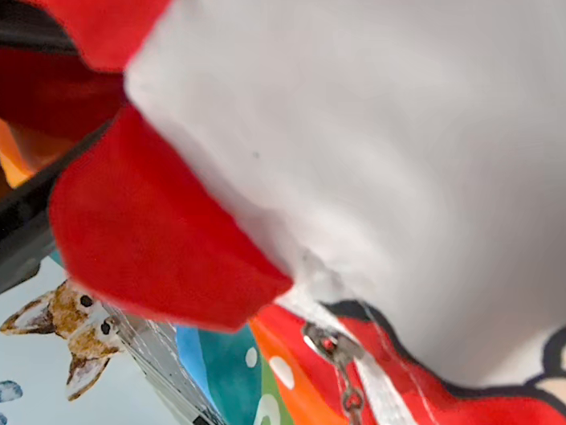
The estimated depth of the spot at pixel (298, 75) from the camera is 6.4cm.
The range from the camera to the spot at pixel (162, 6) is 6.6cm.
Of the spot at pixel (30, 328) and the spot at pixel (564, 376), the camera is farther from the spot at pixel (30, 328).
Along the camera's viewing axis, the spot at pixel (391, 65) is 5.6cm out.
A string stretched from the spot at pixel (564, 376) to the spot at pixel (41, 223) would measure 8.3cm.
